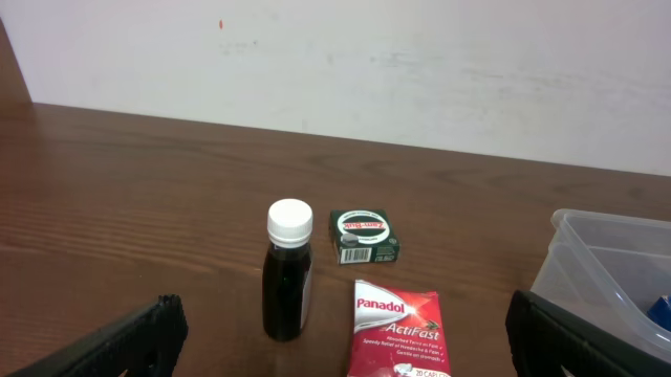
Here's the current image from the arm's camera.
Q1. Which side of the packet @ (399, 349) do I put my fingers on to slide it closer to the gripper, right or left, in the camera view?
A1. right

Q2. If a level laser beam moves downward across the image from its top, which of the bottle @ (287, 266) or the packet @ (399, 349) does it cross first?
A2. the bottle

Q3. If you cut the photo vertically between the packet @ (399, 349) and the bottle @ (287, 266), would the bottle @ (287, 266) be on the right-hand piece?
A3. no

